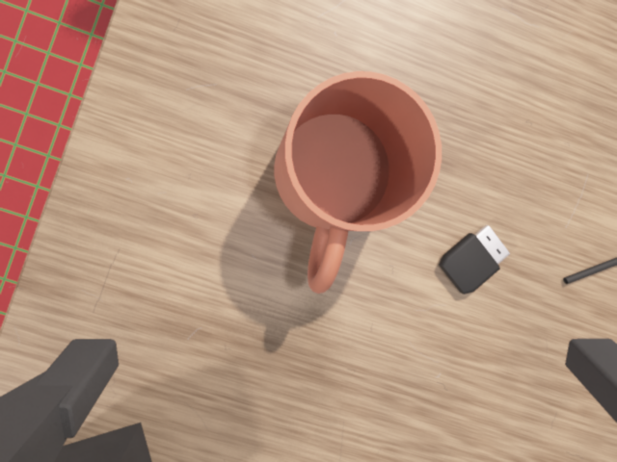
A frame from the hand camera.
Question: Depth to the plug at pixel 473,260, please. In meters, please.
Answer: ~0.333 meters

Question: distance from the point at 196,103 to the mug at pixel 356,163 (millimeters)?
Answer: ~108 millimeters

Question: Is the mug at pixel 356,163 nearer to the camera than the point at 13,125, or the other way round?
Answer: the mug at pixel 356,163

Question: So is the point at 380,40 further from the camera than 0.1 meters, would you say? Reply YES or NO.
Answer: YES

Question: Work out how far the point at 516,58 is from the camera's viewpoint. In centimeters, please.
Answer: ~34.6 centimeters

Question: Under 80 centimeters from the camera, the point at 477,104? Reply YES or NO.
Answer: YES

